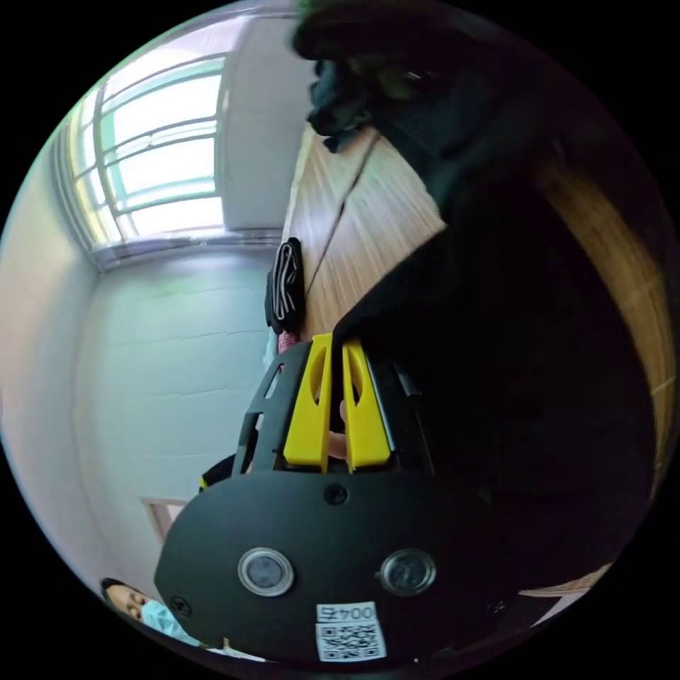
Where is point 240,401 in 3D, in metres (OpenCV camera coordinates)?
(-1.481, 0.821, 2.624)

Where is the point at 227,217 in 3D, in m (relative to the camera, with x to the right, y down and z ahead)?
(-2.022, -2.278, 2.754)

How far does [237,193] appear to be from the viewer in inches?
93.07

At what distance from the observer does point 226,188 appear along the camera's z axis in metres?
2.215

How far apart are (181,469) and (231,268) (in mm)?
3520

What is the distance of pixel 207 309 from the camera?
290.7cm

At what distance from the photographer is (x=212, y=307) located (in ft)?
9.678

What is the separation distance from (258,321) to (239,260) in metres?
1.433

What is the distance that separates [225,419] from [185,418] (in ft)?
2.112

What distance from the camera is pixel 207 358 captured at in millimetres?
2665

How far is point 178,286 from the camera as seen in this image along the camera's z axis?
2.809 meters

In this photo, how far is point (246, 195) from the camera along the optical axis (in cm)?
245.9

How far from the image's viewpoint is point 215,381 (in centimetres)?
259.7

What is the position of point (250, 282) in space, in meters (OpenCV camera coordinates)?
(-1.683, -1.166, 3.342)

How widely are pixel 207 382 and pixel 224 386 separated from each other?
280 mm

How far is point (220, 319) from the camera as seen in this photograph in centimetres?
293.5
